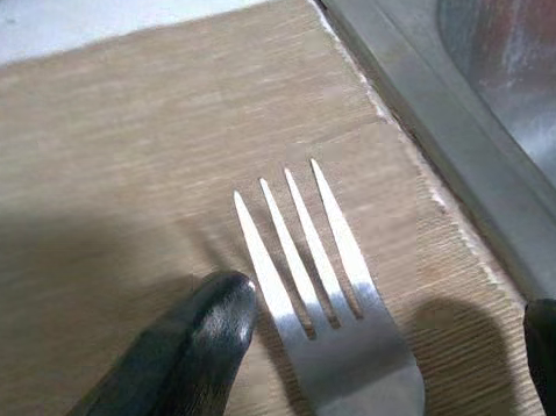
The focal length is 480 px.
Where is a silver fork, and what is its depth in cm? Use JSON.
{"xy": [358, 377], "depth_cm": 11.3}
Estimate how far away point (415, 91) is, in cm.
17.7
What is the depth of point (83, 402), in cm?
6.5
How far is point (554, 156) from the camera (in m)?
0.39
